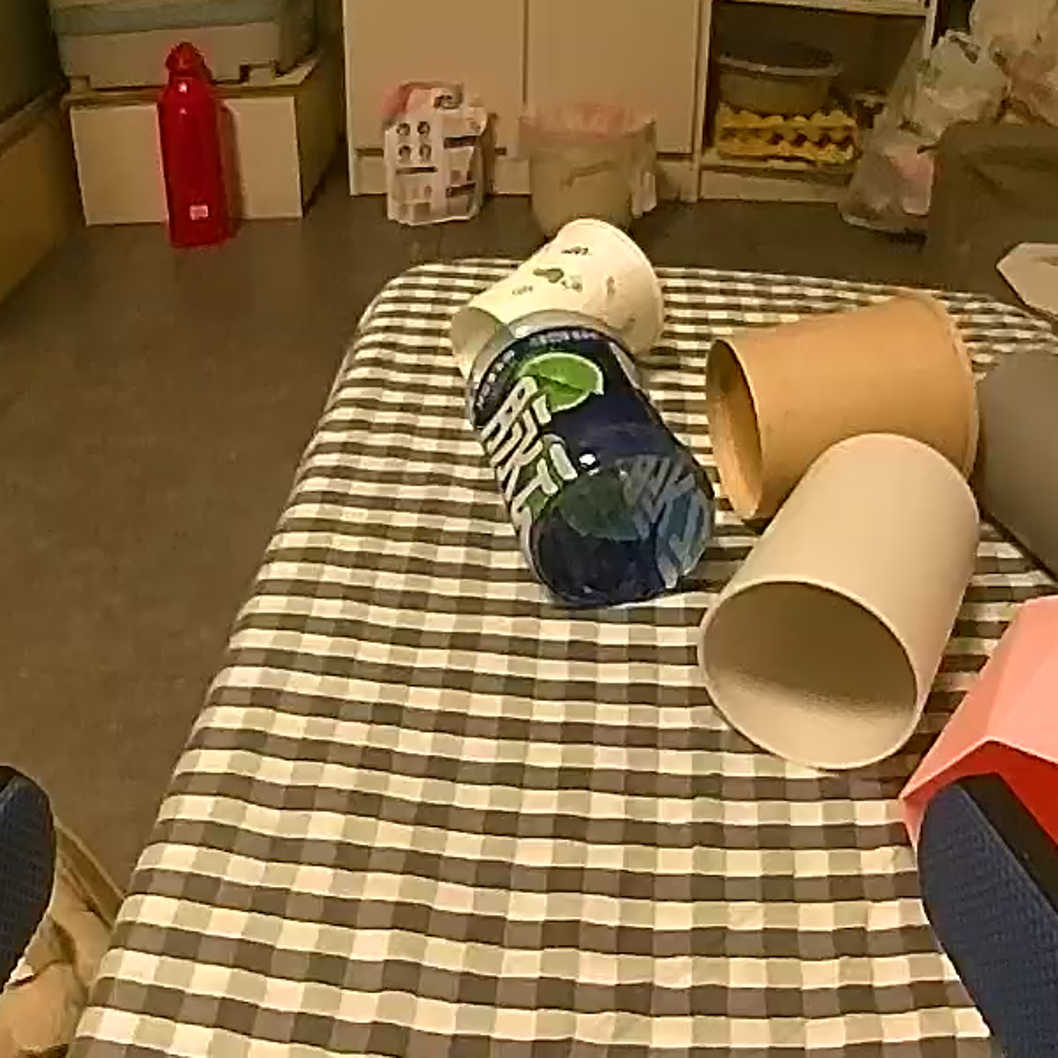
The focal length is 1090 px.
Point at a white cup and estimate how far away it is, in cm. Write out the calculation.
Location: (587, 275)
Endpoints: (473, 302), (659, 285)
Apparent size = sqrt((659 - 473)^2 + (302 - 285)^2) = 187 px
Physical size: about 8.7 cm
Depth = focal length * physical size / apparent size = 1090 * 8.7 / 187 = 50.7 cm
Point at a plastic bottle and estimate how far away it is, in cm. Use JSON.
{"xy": [194, 178], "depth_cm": 192.4}
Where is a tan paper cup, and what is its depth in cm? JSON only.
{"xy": [821, 648], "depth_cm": 34.0}
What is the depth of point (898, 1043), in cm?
23.4
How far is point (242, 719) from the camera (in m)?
0.33
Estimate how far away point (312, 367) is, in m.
1.58
